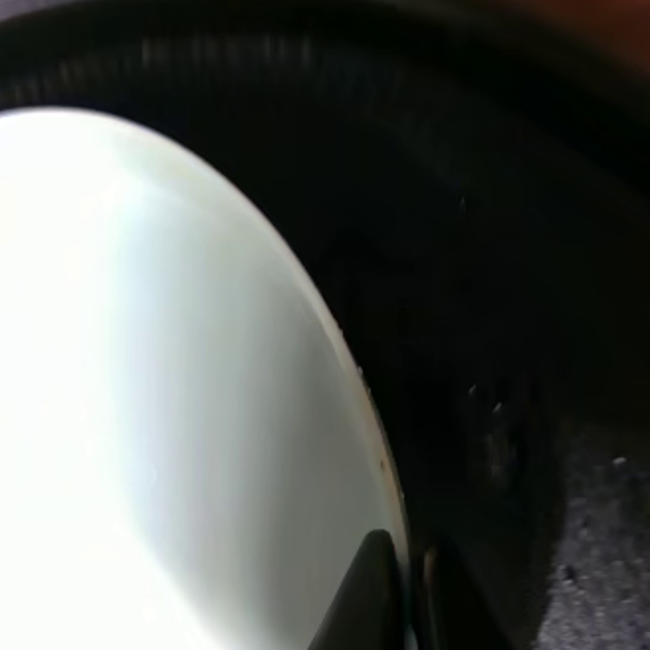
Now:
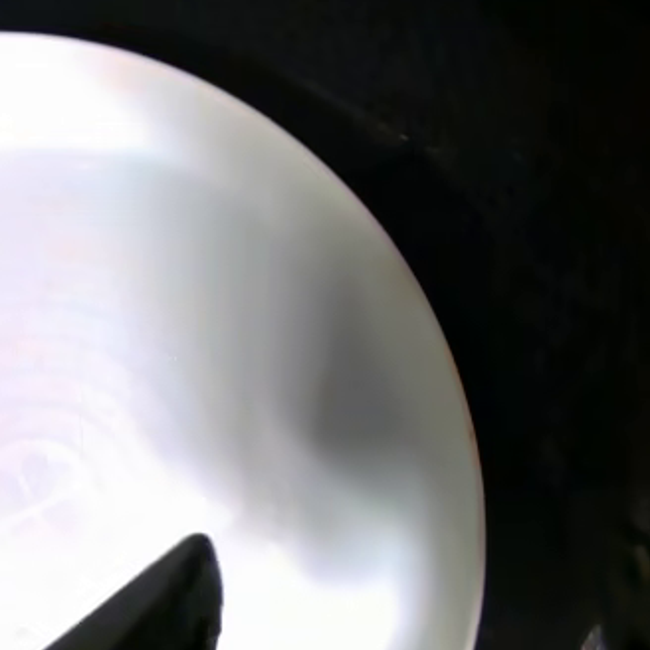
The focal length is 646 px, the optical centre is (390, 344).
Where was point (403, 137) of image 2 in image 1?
[344, 227]
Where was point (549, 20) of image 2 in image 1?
[451, 123]
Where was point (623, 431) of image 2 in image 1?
[551, 445]
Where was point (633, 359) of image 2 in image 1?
[551, 385]
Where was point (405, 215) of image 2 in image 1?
[352, 289]
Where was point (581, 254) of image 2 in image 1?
[498, 304]
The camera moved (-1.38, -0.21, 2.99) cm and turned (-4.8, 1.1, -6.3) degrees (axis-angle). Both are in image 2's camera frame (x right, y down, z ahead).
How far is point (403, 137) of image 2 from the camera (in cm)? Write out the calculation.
In image 1: (344, 227)
Lens distortion: small
Without the rotation = (344, 227) rotated by (4.8, -1.1, 6.3) degrees = (347, 165)
Shift in x = 347 - 403 = -56 px
Pixels from centre = 347 - 390 = -43 px
Depth = (focal length * move right - pixels from centre * move ahead) / shift = (646 * (-1.38) - (-43) * 2.99) / (-56) = (-891.48 - (-128.57)) / (-56) = -762.91 / (-56) = 13.6 cm
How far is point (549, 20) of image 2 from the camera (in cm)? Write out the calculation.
In image 1: (451, 123)
Lens distortion: small
Without the rotation = (451, 123) rotated by (4.8, -1.1, 6.3) degrees = (468, 69)
Shift in x = 468 - 549 = -81 px
Pixels from centre = 468 - 390 = 78 px
Depth = (focal length * move right - pixels from centre * move ahead) / shift = (646 * (-1.38) - 78 * 2.99) / (-81) = (-891.48 - 233.22) / (-81) = -1124.7 / (-81) = 13.9 cm
